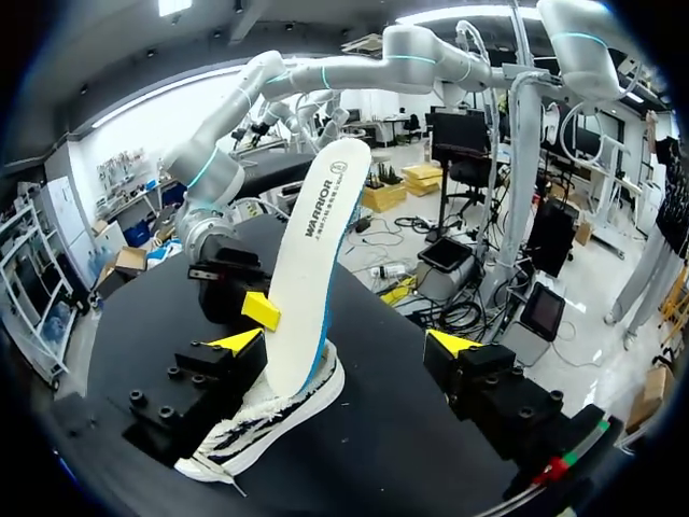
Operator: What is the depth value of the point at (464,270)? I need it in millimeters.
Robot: That's 1015 mm.
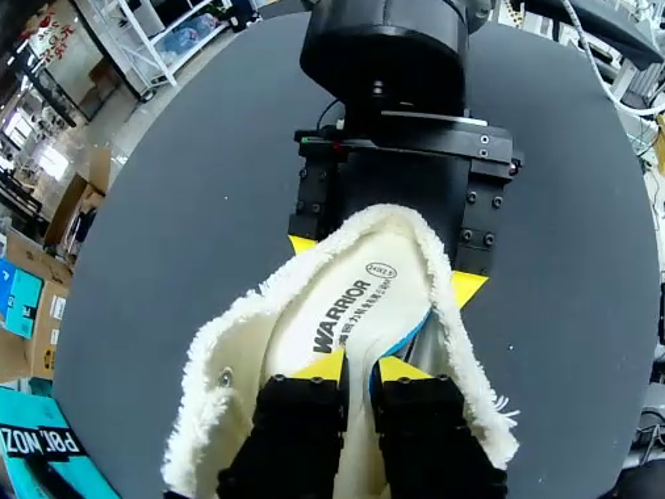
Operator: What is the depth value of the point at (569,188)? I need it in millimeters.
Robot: That's 169 mm.
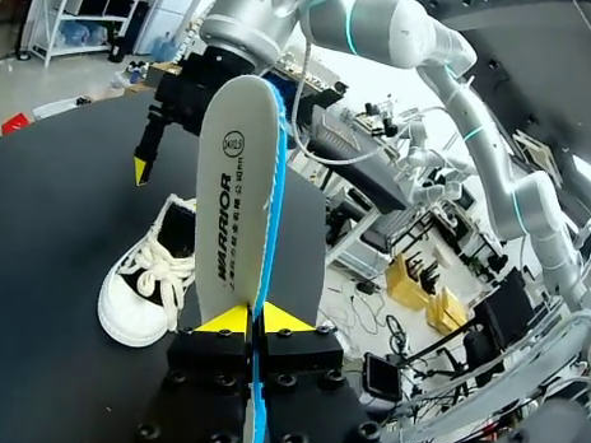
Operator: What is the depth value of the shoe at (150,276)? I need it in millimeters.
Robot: That's 239 mm.
